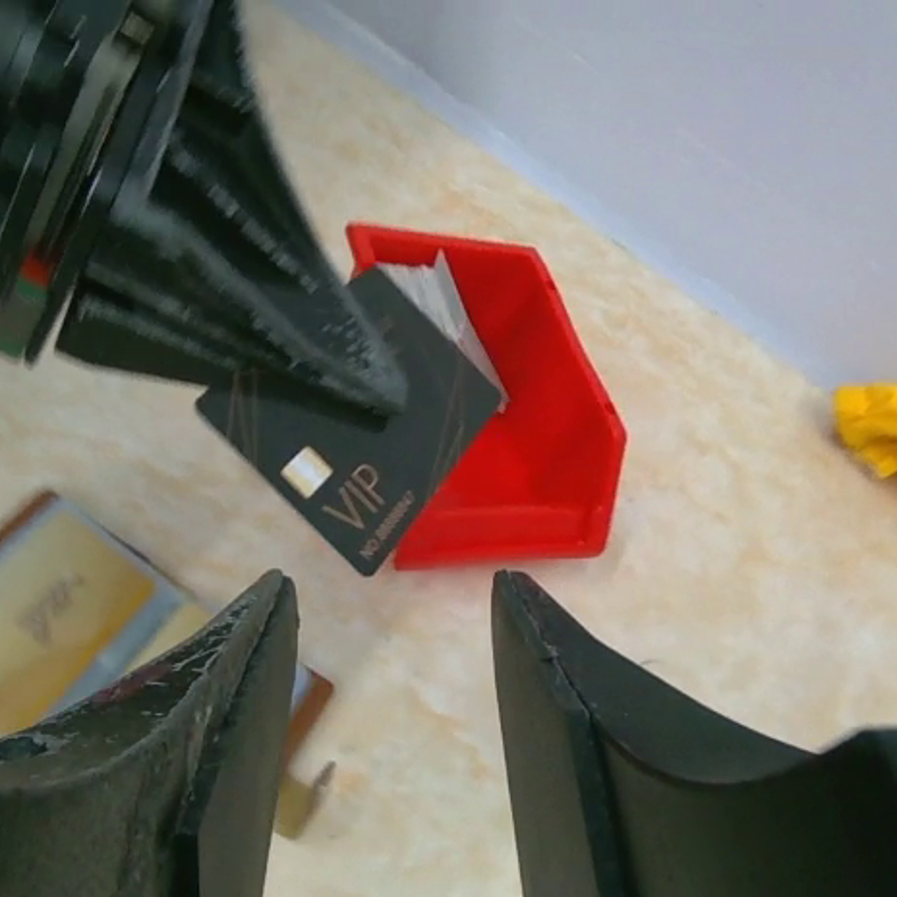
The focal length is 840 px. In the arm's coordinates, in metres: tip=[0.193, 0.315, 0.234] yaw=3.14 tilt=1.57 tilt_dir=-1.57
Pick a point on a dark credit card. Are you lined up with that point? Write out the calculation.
Dark credit card: at (354, 464)
Where the gripper would land if lowered straight down: (201, 889)
Offset right in the image ≈ -0.002 m
Offset up in the image ≈ 0.048 m
Image right, in the arm's axes = (cos(yaw), sin(yaw)) = (cos(3.14), sin(3.14)) = (-1.000, 0.002)
Image up, in the arm's axes = (-sin(yaw), cos(yaw)) = (-0.002, -1.000)
Move = offset right × image right + offset up × image up = -0.002 × (-1.000, 0.002) + 0.048 × (-0.002, -1.000) = (0.002, -0.048) m
New position = tip + move = (0.193, 0.315) + (0.002, -0.048) = (0.195, 0.267) m
Distance to move = √(0.002² + (-0.048)²) = 0.048 m
Lined up (within 0.02 m)? 0.048 ≥ 0.02, so no
